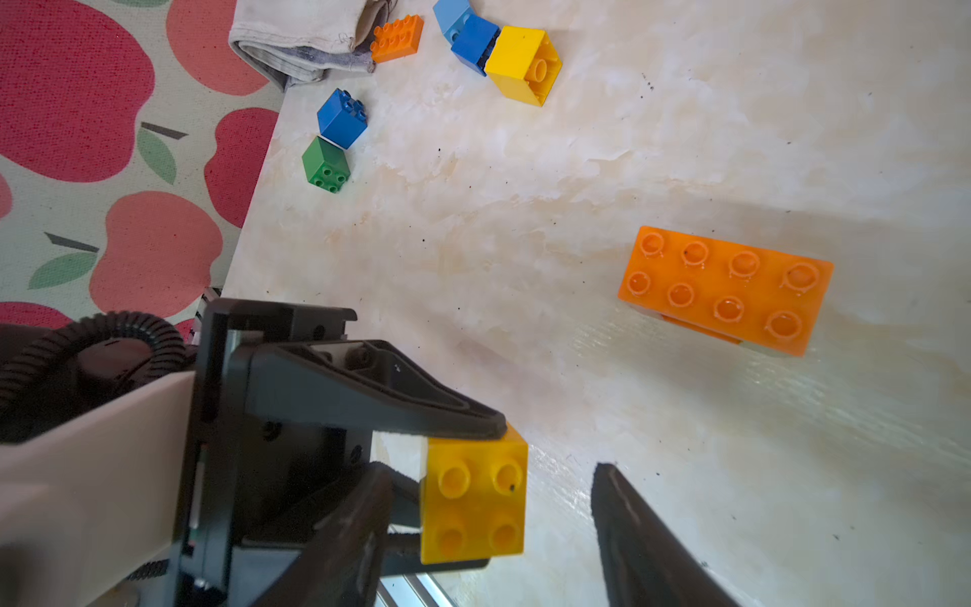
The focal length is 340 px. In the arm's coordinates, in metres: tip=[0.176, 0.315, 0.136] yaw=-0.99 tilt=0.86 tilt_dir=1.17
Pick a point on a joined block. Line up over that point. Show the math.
Joined block: pixel (473, 485)
Going straight down, the gripper lands at: (504, 479)
Offset right in the picture: about -0.008 m
Offset up in the picture: about -0.002 m
Picture right, in the arm's axes = (cos(yaw), sin(yaw)) = (cos(-0.99), sin(-0.99)) = (0.549, -0.836)
Picture up, in the arm's axes = (-sin(yaw), cos(yaw)) = (0.836, 0.549)
Move = offset right * picture right + offset up * picture up = -0.008 * (0.549, -0.836) + (-0.002) * (0.836, 0.549) = (-0.006, 0.006) m
New position = tip + move = (0.176, 0.315) + (-0.006, 0.006) = (0.170, 0.321) m
Distance to move = sqrt((-0.006)^2 + 0.006^2) = 0.008 m
Lined up already (within 0.02 m)? 0.008 < 0.02, so yes
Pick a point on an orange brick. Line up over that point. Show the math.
Orange brick: pixel (743, 294)
Going straight down, the gripper lands at: (504, 479)
Offset right in the picture: about 0.069 m
Offset up in the picture: about 0.055 m
Picture right, in the arm's axes = (cos(yaw), sin(yaw)) = (cos(-0.99), sin(-0.99)) = (0.549, -0.836)
Picture up, in the arm's axes = (-sin(yaw), cos(yaw)) = (0.836, 0.549)
Move = offset right * picture right + offset up * picture up = 0.069 * (0.549, -0.836) + 0.055 * (0.836, 0.549) = (0.084, -0.027) m
New position = tip + move = (0.176, 0.315) + (0.084, -0.027) = (0.260, 0.288) m
Distance to move = sqrt(0.084^2 + (-0.027)^2) = 0.088 m
Lined up already (within 0.02 m)? 0.088 >= 0.02, so no
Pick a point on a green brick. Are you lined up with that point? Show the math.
Green brick: pixel (325, 163)
Going straight down, the gripper lands at: (504, 479)
Offset right in the picture: about -0.263 m
Offset up in the picture: about 0.230 m
Picture right, in the arm's axes = (cos(yaw), sin(yaw)) = (cos(-0.99), sin(-0.99)) = (0.549, -0.836)
Picture up, in the arm's axes = (-sin(yaw), cos(yaw)) = (0.836, 0.549)
Move = offset right * picture right + offset up * picture up = -0.263 * (0.549, -0.836) + 0.230 * (0.836, 0.549) = (0.048, 0.346) m
New position = tip + move = (0.176, 0.315) + (0.048, 0.346) = (0.224, 0.661) m
Distance to move = sqrt(0.048^2 + 0.346^2) = 0.349 m
Lined up (within 0.02 m)? 0.349 >= 0.02, so no
